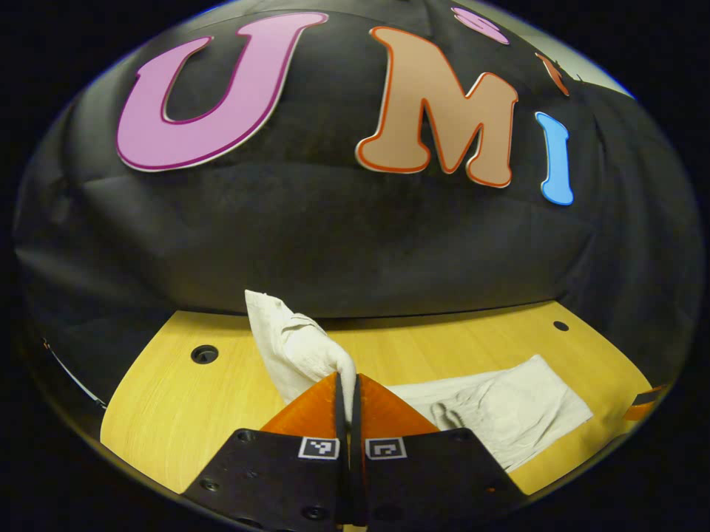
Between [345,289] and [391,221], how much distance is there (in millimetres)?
145

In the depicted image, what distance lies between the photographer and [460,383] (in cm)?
30.7

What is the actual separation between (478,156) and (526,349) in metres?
0.453

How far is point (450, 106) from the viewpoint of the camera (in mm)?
251

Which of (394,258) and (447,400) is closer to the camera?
(447,400)

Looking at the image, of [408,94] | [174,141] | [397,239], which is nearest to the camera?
[174,141]

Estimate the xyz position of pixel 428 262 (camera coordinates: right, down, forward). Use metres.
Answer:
(0.127, -0.007, 0.393)

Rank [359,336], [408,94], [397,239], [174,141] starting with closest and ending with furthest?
[174,141], [408,94], [397,239], [359,336]

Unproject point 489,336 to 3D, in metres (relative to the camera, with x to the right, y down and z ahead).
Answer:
(0.299, 0.176, 0.441)

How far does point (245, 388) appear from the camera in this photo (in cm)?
28.0

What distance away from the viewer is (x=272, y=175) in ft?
0.851

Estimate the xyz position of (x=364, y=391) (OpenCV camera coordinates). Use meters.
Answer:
(0.005, 0.075, 0.107)

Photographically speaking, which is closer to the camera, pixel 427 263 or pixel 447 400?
pixel 447 400

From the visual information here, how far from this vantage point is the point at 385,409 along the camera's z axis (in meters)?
0.090

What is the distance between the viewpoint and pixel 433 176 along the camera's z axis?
1.014 feet

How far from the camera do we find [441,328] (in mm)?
469

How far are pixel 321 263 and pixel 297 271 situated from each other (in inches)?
1.51

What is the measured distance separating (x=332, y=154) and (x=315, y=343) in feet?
0.799

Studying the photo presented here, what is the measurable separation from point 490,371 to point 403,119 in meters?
0.480

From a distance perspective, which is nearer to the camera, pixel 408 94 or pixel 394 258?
pixel 408 94

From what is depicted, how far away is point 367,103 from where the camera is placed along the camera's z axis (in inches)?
9.19

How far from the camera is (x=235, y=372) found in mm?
306

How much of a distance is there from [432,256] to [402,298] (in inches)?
4.14
